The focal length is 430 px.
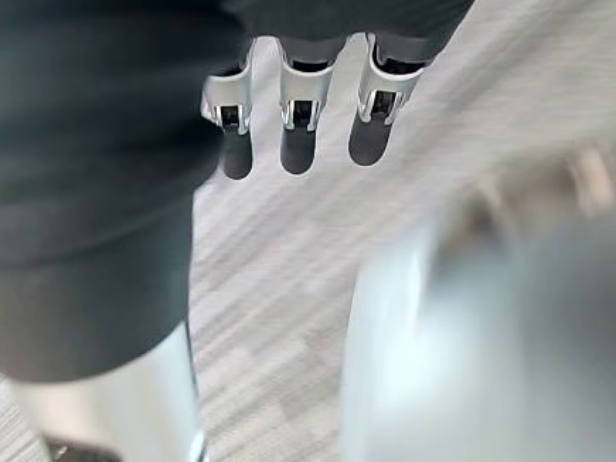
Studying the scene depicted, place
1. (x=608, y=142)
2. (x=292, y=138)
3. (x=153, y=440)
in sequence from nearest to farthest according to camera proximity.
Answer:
(x=153, y=440), (x=292, y=138), (x=608, y=142)

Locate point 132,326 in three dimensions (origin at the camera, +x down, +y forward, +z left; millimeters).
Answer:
(13, 55, 23)

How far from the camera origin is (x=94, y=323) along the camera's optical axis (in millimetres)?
52

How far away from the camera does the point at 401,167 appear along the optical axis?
612 mm

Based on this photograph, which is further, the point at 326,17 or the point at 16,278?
the point at 326,17

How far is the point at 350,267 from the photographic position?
0.643 meters

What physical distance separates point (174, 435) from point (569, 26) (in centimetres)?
63.2

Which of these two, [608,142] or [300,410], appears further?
[300,410]

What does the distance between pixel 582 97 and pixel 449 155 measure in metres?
0.155

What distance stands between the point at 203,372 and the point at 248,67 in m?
0.708

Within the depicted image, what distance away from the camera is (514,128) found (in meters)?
0.554

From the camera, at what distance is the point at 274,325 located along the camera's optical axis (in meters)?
0.699

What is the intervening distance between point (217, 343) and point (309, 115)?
648mm

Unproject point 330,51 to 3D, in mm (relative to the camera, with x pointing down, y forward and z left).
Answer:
(-53, 126, -7)

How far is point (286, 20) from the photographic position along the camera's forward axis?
74mm

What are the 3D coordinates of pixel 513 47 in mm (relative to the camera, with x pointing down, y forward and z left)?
(-229, 554, -254)

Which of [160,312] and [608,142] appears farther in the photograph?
[608,142]

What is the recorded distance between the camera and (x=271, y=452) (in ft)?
2.292

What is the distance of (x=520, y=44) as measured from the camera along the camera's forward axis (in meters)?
0.550

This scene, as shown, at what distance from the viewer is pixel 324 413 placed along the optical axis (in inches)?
26.00

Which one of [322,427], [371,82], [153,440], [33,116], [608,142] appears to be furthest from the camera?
[322,427]

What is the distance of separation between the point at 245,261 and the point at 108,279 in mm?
678

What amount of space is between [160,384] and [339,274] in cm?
59.4
